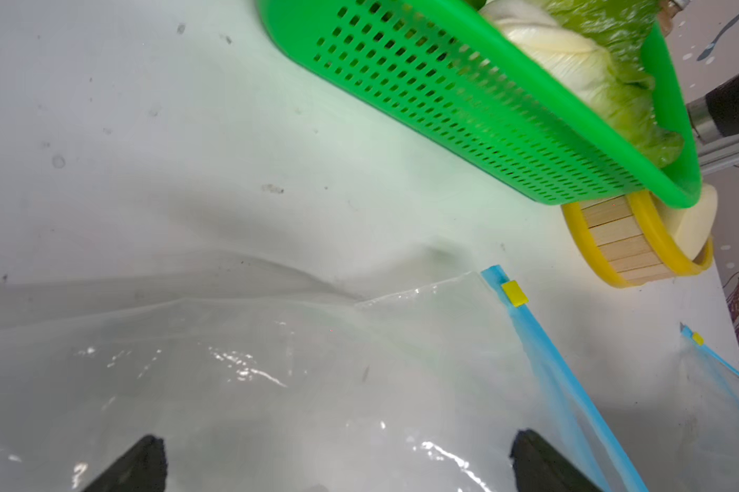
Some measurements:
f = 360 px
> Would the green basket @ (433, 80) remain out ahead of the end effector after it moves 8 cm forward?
Yes.
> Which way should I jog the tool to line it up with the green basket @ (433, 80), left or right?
Right.
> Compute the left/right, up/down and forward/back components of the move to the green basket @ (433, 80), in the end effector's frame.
Right by 5.6 cm, then up by 7.6 cm, then forward by 15.9 cm.
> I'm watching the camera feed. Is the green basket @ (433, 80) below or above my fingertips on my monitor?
Above.
